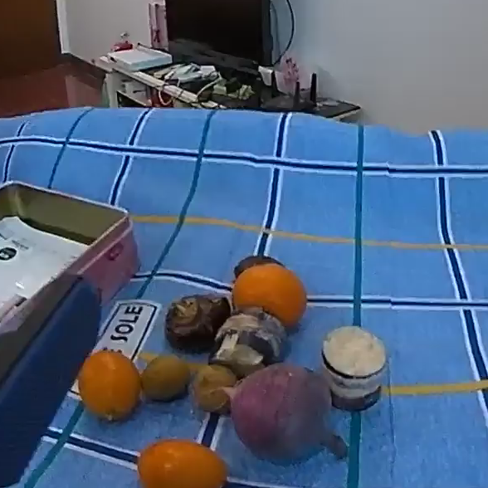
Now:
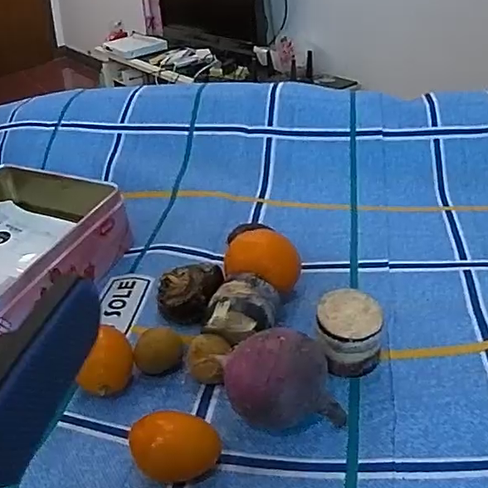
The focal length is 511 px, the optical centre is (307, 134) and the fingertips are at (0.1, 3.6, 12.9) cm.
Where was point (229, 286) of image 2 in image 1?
[237, 319]
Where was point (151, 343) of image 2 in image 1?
[159, 370]
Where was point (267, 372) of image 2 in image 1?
[276, 406]
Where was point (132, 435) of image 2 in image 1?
[140, 461]
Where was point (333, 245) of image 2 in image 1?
[338, 279]
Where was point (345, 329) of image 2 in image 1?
[349, 366]
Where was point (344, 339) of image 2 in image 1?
[348, 375]
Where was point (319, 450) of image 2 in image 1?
[321, 480]
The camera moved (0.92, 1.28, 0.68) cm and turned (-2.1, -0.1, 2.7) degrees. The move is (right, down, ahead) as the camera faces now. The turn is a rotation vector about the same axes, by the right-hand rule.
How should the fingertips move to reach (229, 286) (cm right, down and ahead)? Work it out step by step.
In image 1: (237, 319)
Lens distortion: significant, but it mostly cancels in the depth
With the camera's turn undone = (237, 319) rotated by (2.1, 0.1, -2.7) degrees = (247, 301)
Parallax in x = 247 - 229 = 18 px
Pixels from centre = 247 - 307 = -60 px
Depth = (focal length * move right - pixels from centre * move ahead) / parallax = (511 * 0.92 - (-60) * 0.68) / 18 = (470.12 - (-40.8)) / 18 = 510.92 / 18 = 28.4 cm
Right of the camera ≈ -4.5 cm
Down from the camera ≈ 8.8 cm
Offset = (right, down, depth) - fingertips = (-4.5, 8.8, 28.4) - (0.1, 3.6, 12.9) = (-4.6, 5.2, 15.5) cm
Is that point where the fingertips would close? no
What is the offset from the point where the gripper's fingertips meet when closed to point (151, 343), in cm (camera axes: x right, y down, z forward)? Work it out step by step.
In image 1: (159, 370)
Lens distortion: significant, but it mostly cancels in the depth
With the camera's turn undone = (159, 370) rotated by (2.1, 0.1, -2.7) degrees = (173, 354)
Parallax in x = 173 - 151 = 22 px
Pixels from centre = 173 - 307 = -134 px
Depth = (focal length * move right - pixels from centre * move ahead) / parallax = (511 * 0.92 - (-134) * 0.68) / 22 = (470.12 - (-91.12)) / 22 = 561.24 / 22 = 25.5 cm
Right of the camera ≈ -8.6 cm
Down from the camera ≈ 11.5 cm
Offset = (right, down, depth) - fingertips = (-8.6, 11.5, 25.5) - (0.1, 3.6, 12.9) = (-8.7, 7.9, 12.6) cm
Is that point where the fingertips would close? no
